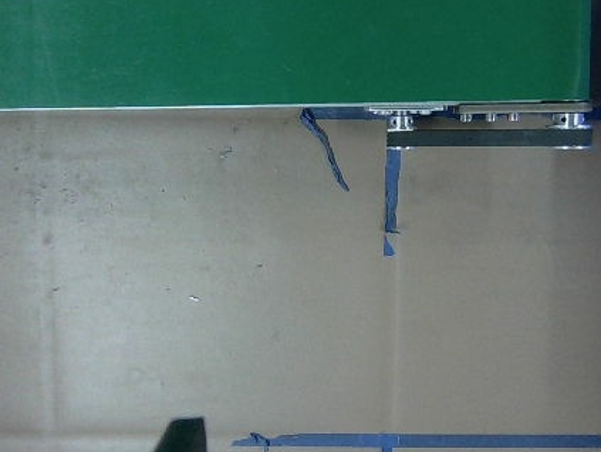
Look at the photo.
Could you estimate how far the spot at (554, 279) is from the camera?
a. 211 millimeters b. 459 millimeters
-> b
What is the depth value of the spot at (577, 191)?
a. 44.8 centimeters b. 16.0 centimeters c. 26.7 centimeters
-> a
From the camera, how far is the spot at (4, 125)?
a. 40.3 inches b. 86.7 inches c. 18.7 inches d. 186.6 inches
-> c
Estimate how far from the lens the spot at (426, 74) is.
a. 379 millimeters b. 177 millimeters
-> a
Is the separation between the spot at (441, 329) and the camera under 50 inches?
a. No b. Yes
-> b
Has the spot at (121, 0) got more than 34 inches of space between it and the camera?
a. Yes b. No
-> b
